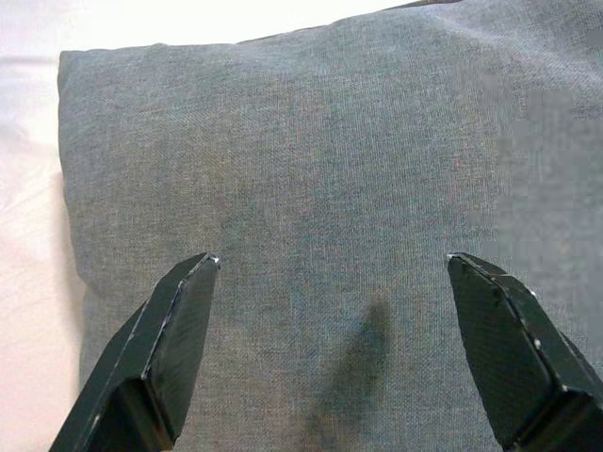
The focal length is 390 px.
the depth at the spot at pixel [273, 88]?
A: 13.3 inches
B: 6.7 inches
B
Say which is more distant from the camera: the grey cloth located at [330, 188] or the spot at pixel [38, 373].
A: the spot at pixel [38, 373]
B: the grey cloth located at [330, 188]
A
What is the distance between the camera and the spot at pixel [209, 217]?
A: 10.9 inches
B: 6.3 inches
B
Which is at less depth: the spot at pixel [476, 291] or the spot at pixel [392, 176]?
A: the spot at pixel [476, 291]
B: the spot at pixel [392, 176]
A
